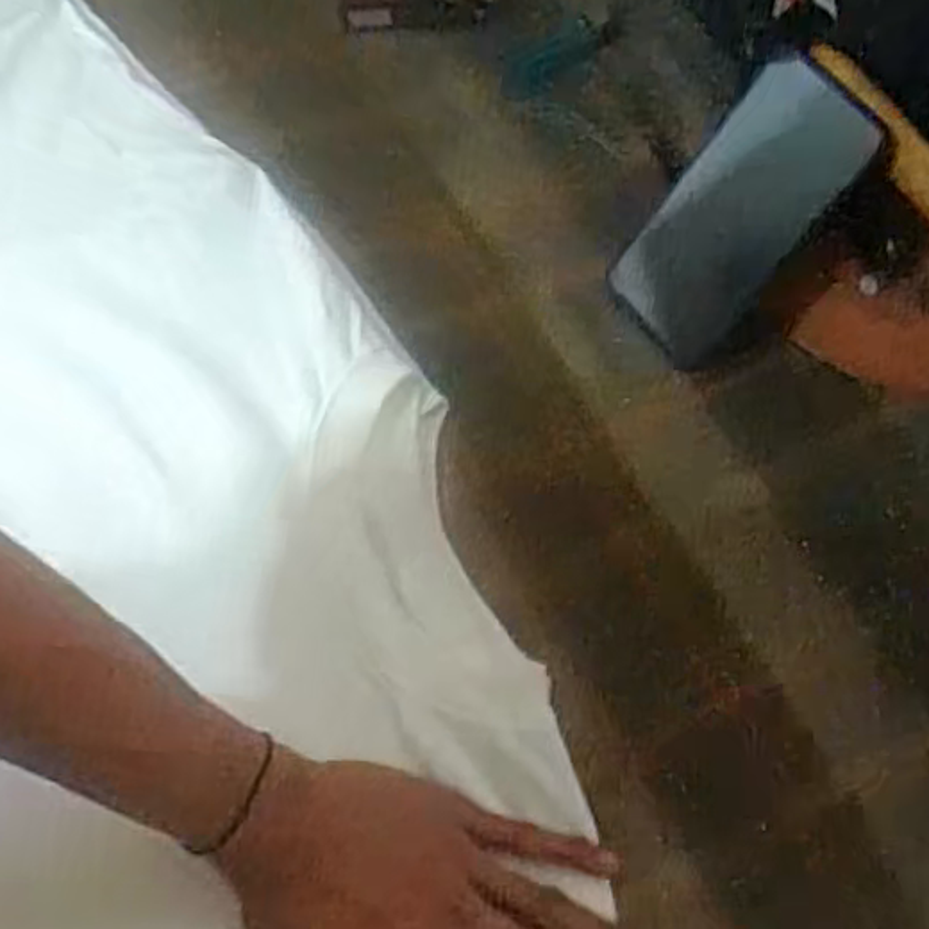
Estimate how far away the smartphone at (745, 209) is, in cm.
59.7
